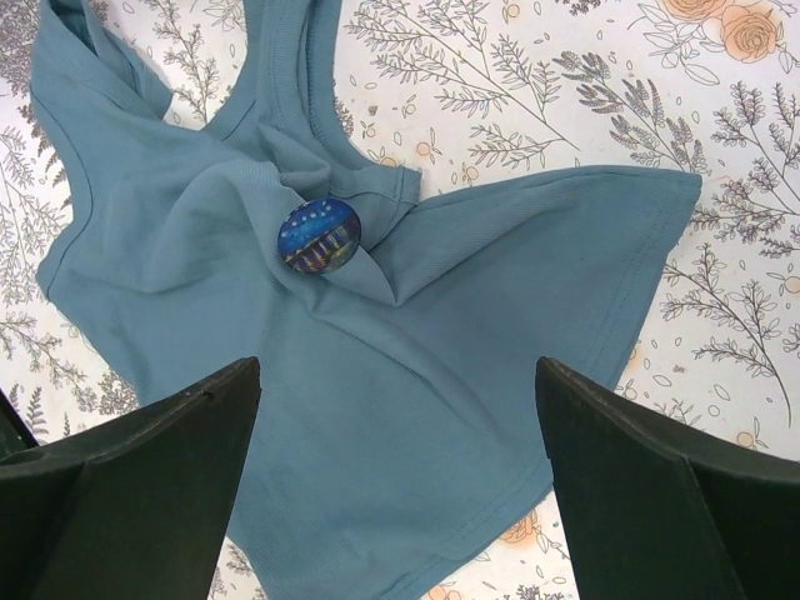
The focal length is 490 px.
Operator: Range to the garment at (x=395, y=456)? Reply in plain English.
Robot: Depth: 30.4 cm.
Operator: Range to the small blue disc at (x=320, y=231)? Reply in plain English.
Robot: Depth: 24.3 cm.
Operator: Width of the small blue disc at (x=320, y=231) greater than 10 cm?
Robot: no
Operator: Q: distance between the small blue disc at (x=320, y=231) and the garment at (x=395, y=456)? Reply in plain English.
Robot: Best guess: 14.8 cm.
